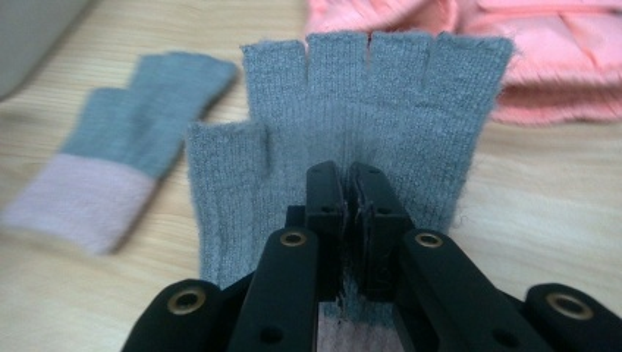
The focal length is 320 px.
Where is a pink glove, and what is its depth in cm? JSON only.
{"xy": [335, 15], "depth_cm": 18.7}
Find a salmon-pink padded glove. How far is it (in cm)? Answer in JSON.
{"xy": [562, 79], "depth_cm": 15.2}
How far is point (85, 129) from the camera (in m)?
0.228
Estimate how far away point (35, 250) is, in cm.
19.7
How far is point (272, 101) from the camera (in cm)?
10.2
